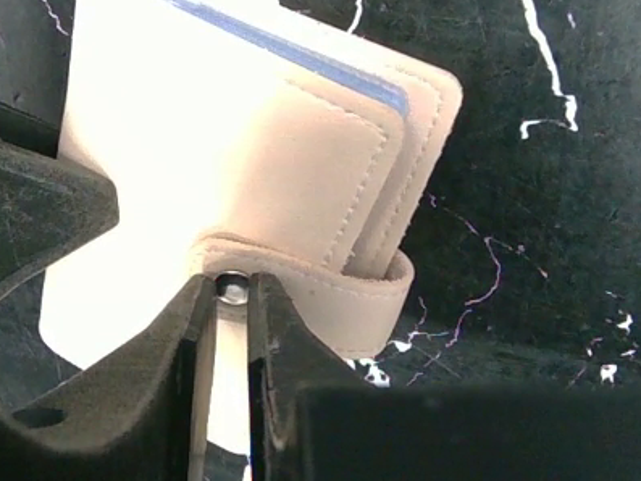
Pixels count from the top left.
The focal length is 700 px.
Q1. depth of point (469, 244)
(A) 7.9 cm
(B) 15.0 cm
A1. B

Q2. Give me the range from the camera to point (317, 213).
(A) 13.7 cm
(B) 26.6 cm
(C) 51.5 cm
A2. A

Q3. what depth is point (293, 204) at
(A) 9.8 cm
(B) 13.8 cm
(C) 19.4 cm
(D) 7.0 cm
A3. B

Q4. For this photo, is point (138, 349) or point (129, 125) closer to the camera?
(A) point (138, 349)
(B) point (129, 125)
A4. A

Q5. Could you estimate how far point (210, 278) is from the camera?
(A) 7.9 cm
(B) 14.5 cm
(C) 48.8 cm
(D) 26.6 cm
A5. B

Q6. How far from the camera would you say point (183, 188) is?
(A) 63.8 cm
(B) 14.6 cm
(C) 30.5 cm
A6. B

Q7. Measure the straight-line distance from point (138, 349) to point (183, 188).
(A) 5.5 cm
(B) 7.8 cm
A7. A

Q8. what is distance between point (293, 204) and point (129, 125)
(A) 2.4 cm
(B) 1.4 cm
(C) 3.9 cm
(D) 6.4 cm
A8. C

